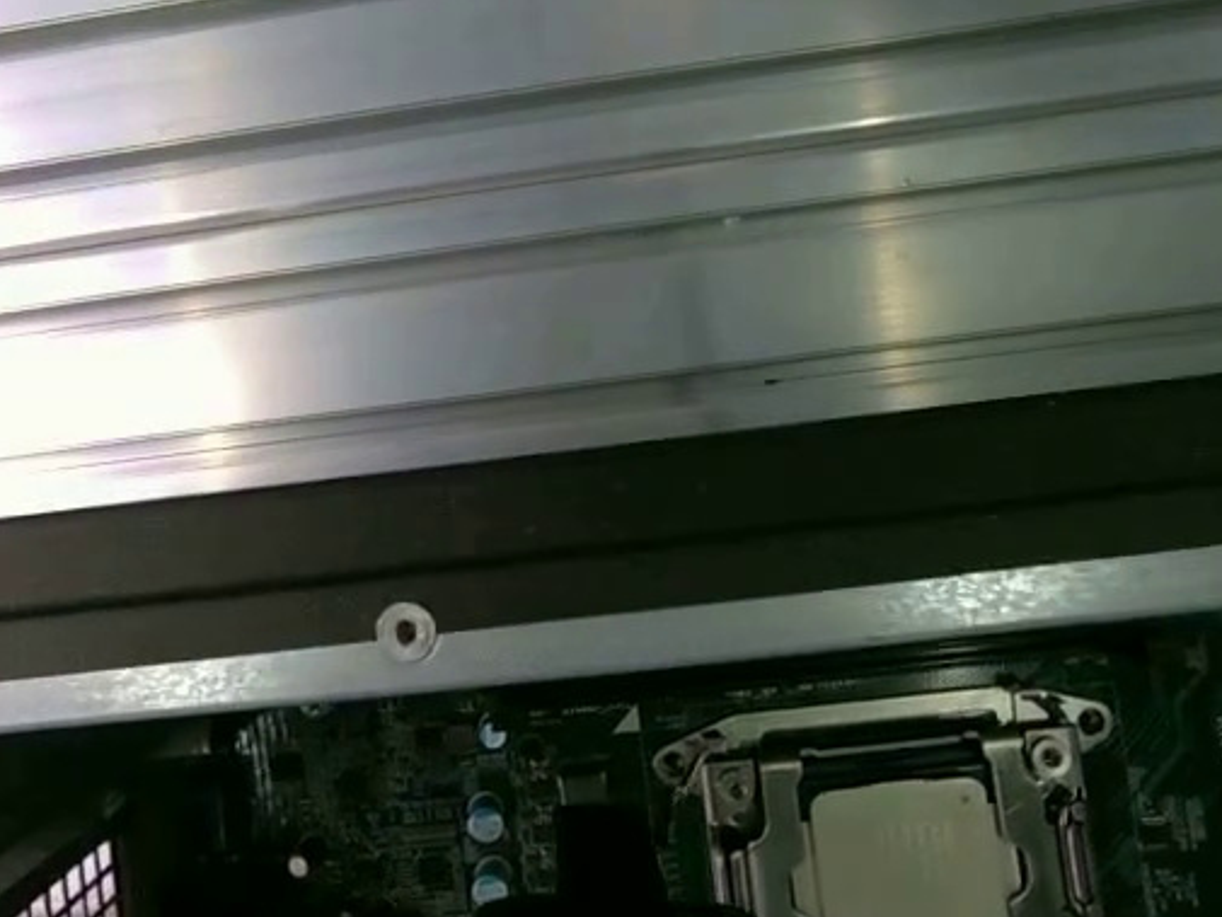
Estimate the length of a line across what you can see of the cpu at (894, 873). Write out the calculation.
Real size ~ 4.5 cm
Edges: (811, 873), (1019, 873)
Size in the image = 1019 - 811 = 208 px
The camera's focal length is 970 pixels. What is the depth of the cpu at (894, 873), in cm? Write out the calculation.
Depth = focal length * real size / size in the image = 970 * 4.5 / 208 = 21.0 cm
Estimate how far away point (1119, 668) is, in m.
0.215
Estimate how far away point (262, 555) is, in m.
0.080
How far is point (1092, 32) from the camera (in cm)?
25.0
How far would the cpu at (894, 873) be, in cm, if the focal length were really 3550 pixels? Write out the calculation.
Depth = focal length * real size / size in the image = 3550 * 4.5 / 208 = 76.8 cm
